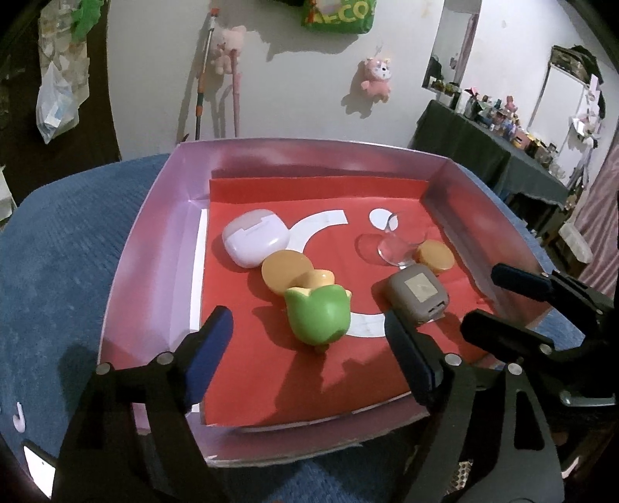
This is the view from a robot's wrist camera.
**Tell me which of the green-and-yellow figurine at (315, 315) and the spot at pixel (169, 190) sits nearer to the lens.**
green-and-yellow figurine at (315, 315)

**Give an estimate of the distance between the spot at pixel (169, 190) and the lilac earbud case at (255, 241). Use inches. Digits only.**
3.4

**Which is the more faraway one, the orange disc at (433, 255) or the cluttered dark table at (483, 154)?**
cluttered dark table

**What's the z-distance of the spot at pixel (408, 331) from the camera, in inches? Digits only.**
3.5

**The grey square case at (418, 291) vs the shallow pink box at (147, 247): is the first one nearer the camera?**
No.

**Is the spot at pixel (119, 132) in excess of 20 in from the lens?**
Yes.

